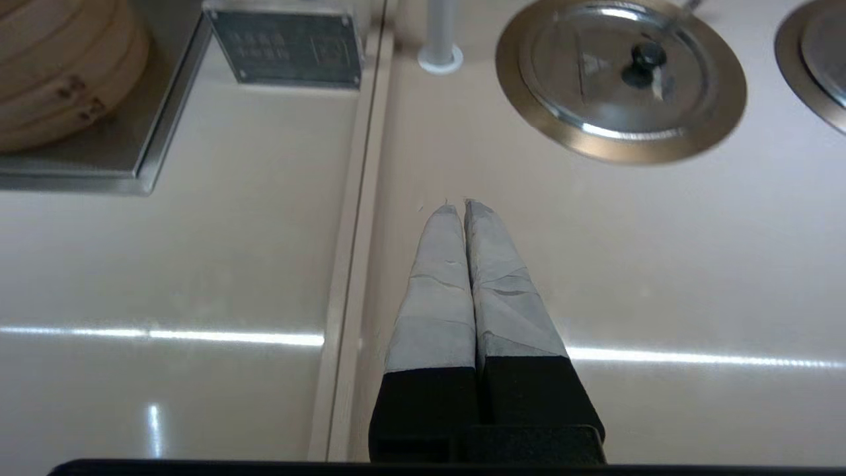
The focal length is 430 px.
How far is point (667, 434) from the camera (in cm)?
35.6
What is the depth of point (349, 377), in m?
0.367
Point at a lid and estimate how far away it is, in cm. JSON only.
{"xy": [594, 73], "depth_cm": 53.3}
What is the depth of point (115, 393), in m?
0.372
